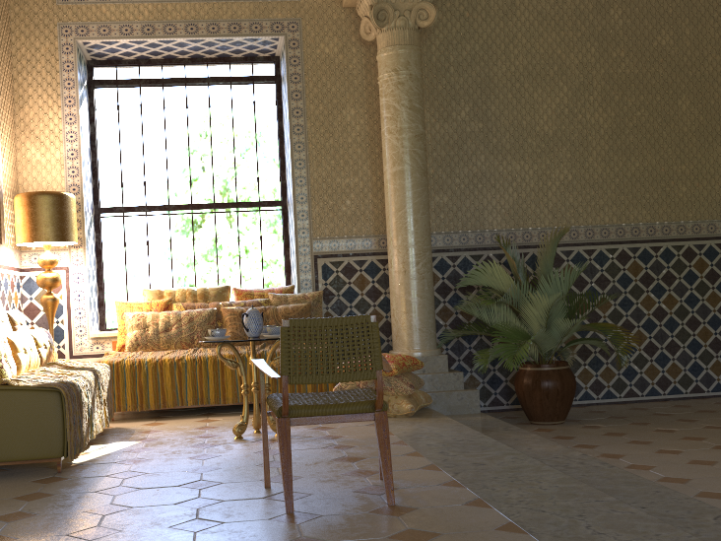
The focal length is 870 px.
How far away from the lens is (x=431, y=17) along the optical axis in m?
11.3

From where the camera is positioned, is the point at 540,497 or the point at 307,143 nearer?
the point at 540,497

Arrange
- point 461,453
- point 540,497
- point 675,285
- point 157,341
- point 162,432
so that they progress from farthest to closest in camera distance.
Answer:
point 675,285, point 157,341, point 162,432, point 461,453, point 540,497

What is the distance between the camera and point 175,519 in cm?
530

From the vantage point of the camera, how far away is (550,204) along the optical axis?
12.5 metres

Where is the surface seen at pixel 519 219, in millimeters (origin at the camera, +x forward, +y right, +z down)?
(12446, 2229, -717)

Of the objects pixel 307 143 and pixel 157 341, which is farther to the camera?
pixel 307 143

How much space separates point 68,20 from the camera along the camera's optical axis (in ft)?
37.9

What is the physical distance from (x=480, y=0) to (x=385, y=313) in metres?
4.61

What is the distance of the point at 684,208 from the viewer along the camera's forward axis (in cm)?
1285

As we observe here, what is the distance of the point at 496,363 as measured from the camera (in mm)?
12325

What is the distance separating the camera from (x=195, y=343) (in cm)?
1090

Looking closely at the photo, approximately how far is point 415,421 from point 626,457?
210 cm

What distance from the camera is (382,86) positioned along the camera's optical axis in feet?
37.6

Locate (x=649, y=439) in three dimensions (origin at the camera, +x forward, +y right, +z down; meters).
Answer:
(9.63, 3.13, 1.83)

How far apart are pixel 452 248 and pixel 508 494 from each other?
684 cm

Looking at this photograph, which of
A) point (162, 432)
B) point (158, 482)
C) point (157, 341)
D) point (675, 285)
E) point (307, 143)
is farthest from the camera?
point (675, 285)

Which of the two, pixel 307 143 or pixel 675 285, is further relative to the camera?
pixel 675 285

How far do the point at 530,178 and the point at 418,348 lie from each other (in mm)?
3103

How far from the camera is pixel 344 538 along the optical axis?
15.6ft

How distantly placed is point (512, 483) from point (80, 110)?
8221 mm

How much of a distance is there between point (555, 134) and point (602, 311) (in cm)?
260

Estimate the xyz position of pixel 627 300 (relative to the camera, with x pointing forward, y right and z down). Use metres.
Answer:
(12.67, 3.80, 0.43)
